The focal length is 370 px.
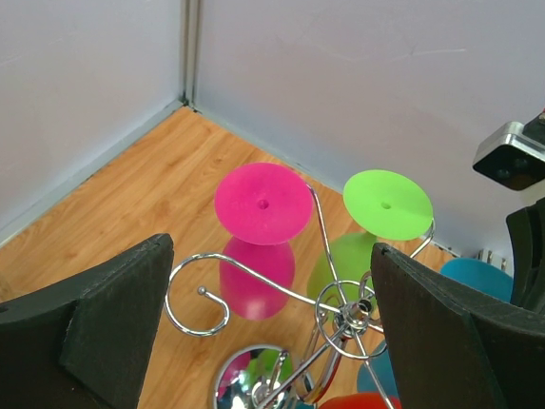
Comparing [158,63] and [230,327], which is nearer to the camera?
[230,327]

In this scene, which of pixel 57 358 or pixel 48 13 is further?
pixel 48 13

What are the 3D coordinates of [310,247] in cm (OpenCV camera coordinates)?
(6.9, 7.8, 67.3)

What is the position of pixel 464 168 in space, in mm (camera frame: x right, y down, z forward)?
(344, -64, 660)

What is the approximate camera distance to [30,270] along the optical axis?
54.5 centimetres

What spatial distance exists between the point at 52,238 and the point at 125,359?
1.855 feet

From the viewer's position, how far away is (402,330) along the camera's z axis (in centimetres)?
11.3

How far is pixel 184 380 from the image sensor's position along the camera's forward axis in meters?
0.502

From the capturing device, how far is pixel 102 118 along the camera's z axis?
667 millimetres

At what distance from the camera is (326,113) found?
728 mm

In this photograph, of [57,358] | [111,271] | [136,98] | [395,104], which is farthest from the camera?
[136,98]

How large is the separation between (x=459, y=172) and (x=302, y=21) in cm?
38.7

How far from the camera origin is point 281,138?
0.829m

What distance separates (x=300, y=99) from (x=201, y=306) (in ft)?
1.429

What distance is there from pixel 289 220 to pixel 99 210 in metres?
0.465

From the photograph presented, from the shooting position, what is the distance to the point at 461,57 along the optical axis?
0.547 metres

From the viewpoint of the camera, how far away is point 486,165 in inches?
10.66

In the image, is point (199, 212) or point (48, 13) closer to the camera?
point (48, 13)

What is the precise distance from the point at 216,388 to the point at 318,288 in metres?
0.223

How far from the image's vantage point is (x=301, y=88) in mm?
721

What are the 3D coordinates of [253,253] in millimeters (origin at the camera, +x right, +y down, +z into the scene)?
(-17, 43, 330)

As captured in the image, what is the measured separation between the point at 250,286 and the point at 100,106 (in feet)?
1.562

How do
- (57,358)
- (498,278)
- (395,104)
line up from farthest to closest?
(395,104) > (498,278) > (57,358)
